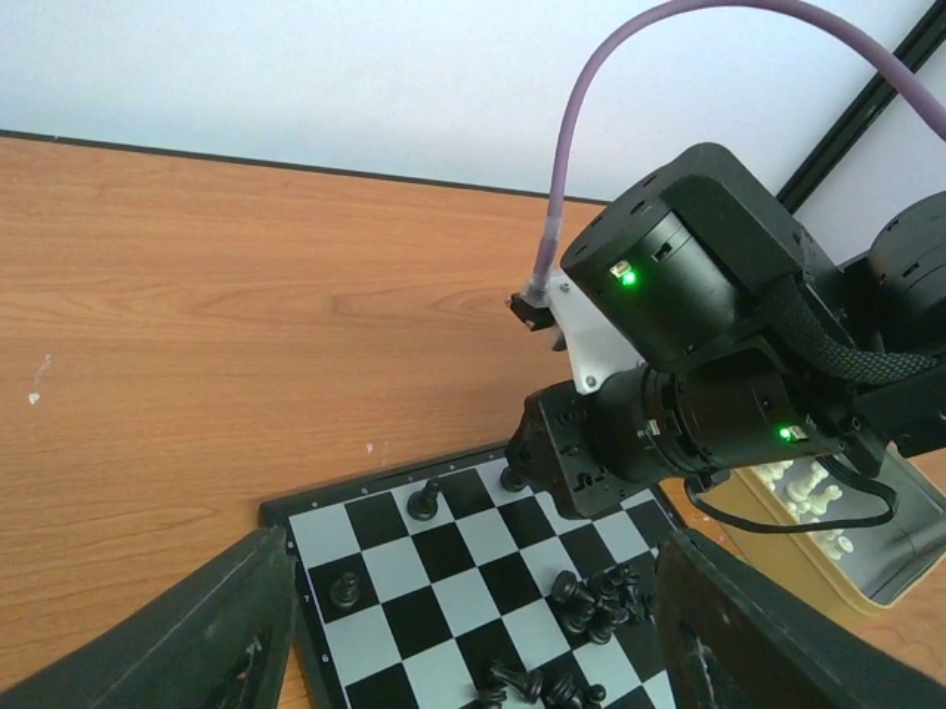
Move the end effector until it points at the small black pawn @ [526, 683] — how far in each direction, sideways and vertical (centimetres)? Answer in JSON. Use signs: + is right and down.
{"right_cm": 2.8, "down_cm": 20.9}
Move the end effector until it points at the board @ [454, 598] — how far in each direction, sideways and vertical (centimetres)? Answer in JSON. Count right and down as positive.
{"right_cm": -1.1, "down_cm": 19.3}
